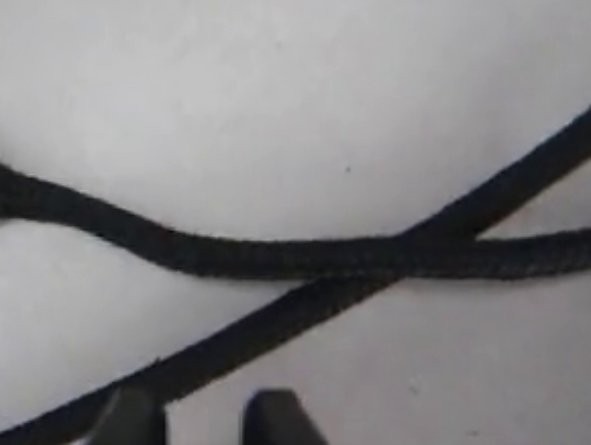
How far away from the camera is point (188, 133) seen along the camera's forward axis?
0.17 metres

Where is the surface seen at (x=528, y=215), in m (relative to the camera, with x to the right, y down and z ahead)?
(0.039, -0.001, 0.177)

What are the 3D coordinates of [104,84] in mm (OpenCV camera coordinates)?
(-33, -24, 170)

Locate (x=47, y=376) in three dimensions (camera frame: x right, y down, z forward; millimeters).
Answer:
(-42, 26, 166)

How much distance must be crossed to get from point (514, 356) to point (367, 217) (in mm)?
33

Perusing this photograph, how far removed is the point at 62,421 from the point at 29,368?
0.01 meters

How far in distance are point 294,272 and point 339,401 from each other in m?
0.02

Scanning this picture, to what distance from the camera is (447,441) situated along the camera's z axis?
173mm

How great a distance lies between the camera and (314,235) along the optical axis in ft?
0.57

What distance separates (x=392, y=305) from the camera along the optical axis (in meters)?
0.17

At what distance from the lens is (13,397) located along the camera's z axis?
0.542ft

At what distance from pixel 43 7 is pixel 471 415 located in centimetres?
10.0

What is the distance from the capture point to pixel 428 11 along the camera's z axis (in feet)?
0.58

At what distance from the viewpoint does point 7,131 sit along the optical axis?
0.17 metres

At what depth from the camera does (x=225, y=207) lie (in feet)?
0.56

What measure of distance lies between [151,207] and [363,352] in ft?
0.14

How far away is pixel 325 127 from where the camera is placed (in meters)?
0.17
